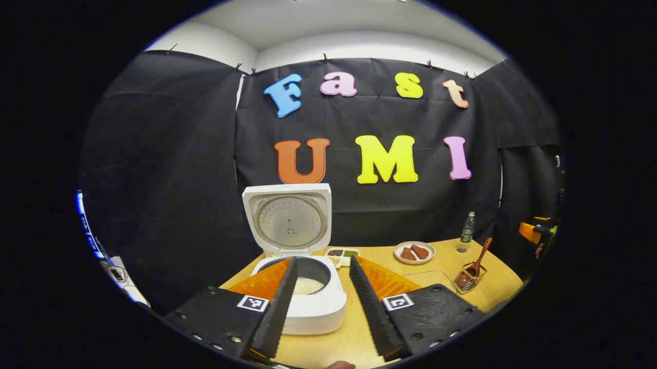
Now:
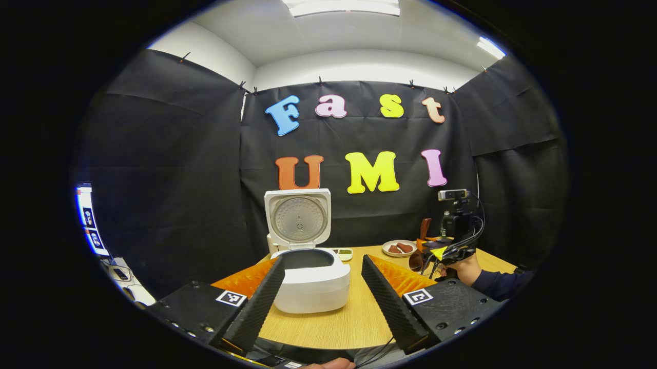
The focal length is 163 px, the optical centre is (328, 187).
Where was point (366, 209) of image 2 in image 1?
[378, 203]
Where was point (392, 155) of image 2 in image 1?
[410, 139]
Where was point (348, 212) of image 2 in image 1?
[358, 206]
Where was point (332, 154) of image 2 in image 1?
[340, 137]
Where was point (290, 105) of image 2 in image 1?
[292, 84]
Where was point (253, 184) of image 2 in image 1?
[250, 172]
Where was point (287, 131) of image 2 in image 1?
[287, 112]
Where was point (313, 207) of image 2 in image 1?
[307, 209]
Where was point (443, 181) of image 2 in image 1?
[467, 174]
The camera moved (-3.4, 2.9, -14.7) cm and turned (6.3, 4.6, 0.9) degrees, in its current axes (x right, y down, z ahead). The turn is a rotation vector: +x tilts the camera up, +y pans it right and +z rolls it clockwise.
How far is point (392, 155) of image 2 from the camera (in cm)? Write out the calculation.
Match in image 1: (410, 139)
Lens distortion: too large to triangulate
Depth ≈ 99.8 cm
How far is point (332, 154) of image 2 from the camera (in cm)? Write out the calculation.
Match in image 1: (340, 137)
Lens distortion: too large to triangulate
Depth ≈ 101.5 cm
